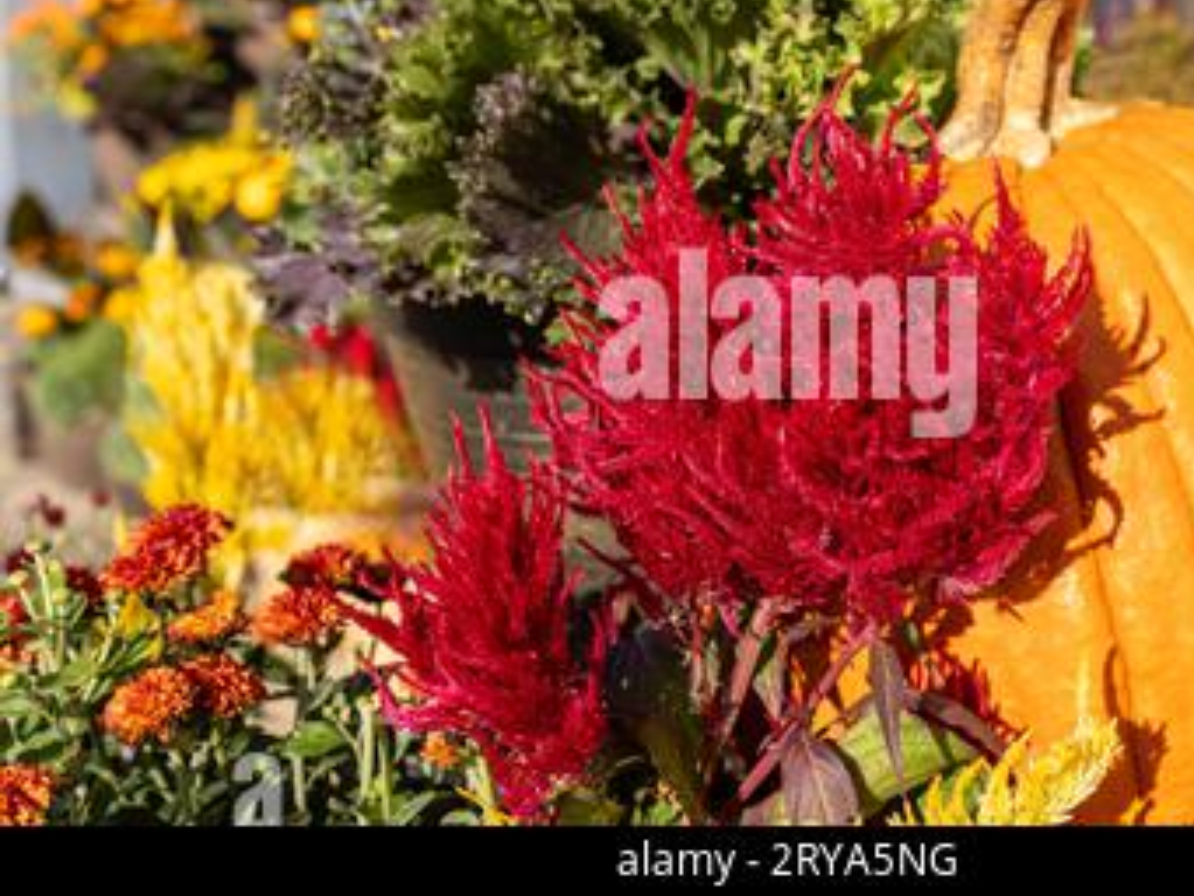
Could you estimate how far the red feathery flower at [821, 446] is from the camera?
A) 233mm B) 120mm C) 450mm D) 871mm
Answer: D
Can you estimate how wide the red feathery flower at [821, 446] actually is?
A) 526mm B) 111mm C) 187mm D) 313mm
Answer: C
